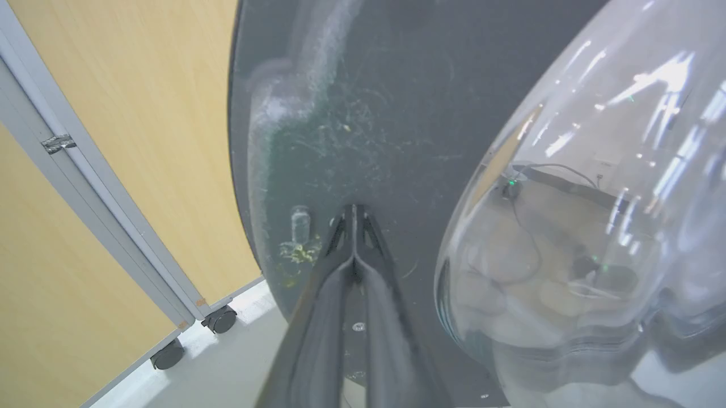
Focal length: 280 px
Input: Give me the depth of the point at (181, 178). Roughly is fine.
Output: 52cm
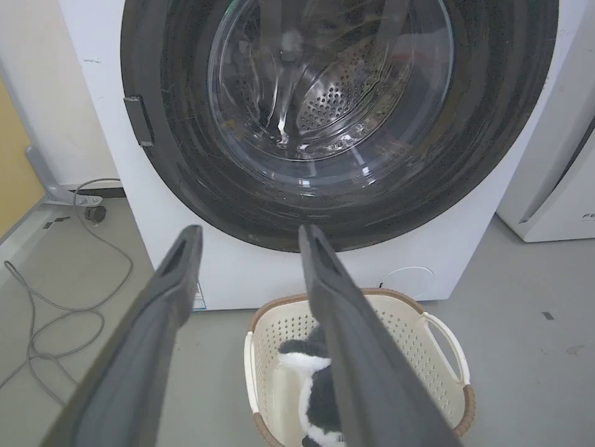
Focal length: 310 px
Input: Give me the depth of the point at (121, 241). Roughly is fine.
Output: 87cm
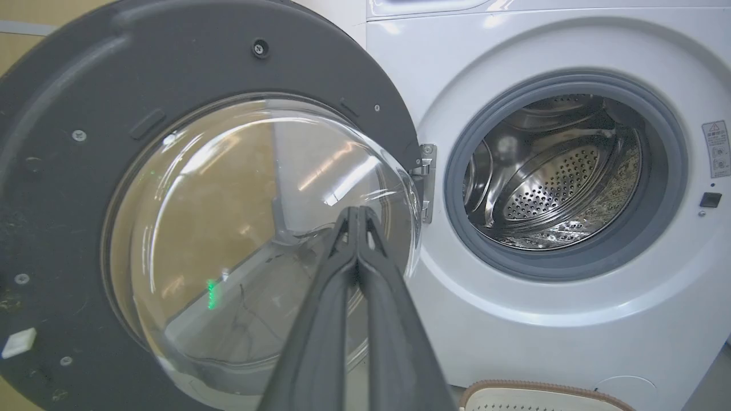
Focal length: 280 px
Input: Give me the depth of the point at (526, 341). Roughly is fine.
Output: 50cm
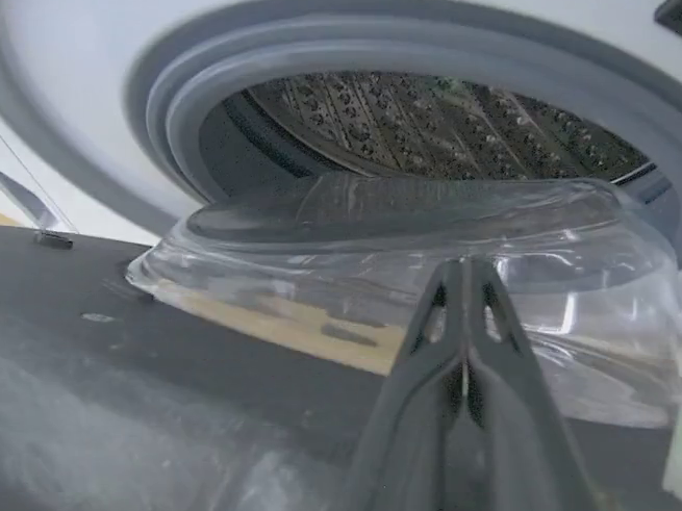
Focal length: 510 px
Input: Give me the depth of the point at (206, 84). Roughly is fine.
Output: 23cm
